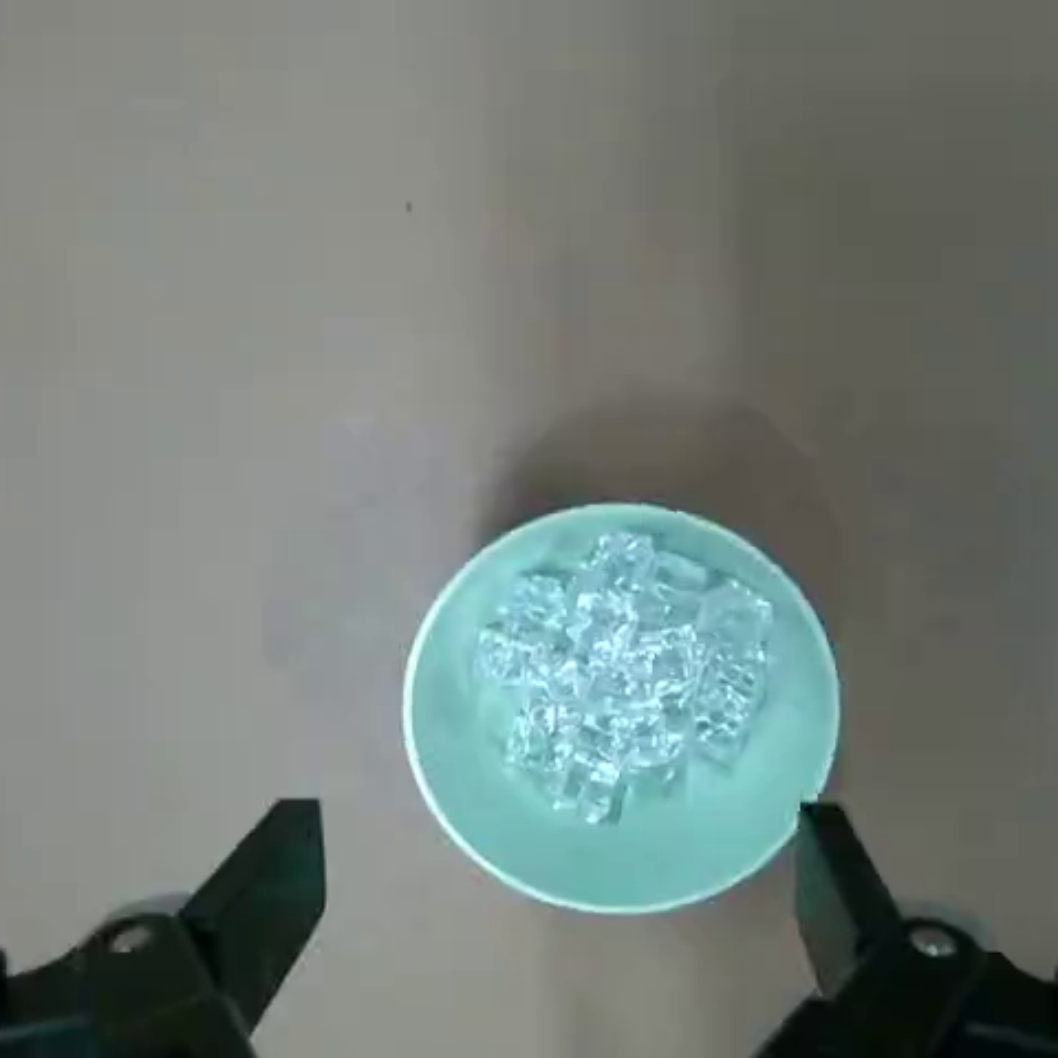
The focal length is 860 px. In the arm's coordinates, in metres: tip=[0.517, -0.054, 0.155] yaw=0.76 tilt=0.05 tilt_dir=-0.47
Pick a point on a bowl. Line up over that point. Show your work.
Bowl: pixel (419, 770)
Spot straight below the gripper: (585, 622)
Gap right in the image ≈ -0.051 m
Gap up in the image ≈ -0.040 m
Image right, in the arm's axes = (cos(yaw), sin(yaw)) = (cos(0.76), sin(0.76)) = (0.725, 0.689)
Image up, in the arm's axes = (-sin(yaw), cos(yaw)) = (-0.689, 0.725)
Move = gap right * image right + gap up * image up = -0.051 * (0.725, 0.689) + (-0.040) * (-0.689, 0.725) = (-0.009, -0.064) m
Goal = tip + move = (0.517, -0.054) + (-0.009, -0.064) = (0.508, -0.118) m
Length of the move = sqrt((-0.009)^2 + (-0.064)^2) = 0.065 m
Lined up before moving (within 0.02 m)? 0.065 >= 0.02, so no
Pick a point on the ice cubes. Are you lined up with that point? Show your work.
Ice cubes: pixel (622, 664)
Spot straight below the gripper: (585, 622)
Gap right in the image ≈ 0.013 m
Gap up in the image ≈ -0.015 m
Image right, in the arm's axes = (cos(yaw), sin(yaw)) = (cos(0.76), sin(0.76)) = (0.725, 0.689)
Image up, in the arm's axes = (-sin(yaw), cos(yaw)) = (-0.689, 0.725)
Move = gap right * image right + gap up * image up = 0.013 * (0.725, 0.689) + (-0.015) * (-0.689, 0.725) = (0.020, -0.002) m
Goal = tip + move = (0.517, -0.054) + (0.020, -0.002) = (0.537, -0.056) m
Length of the move = sqrt(0.020^2 + (-0.002)^2) = 0.02010 m
Lined up (within 0.02 m)? 0.02010 >= 0.02, so no
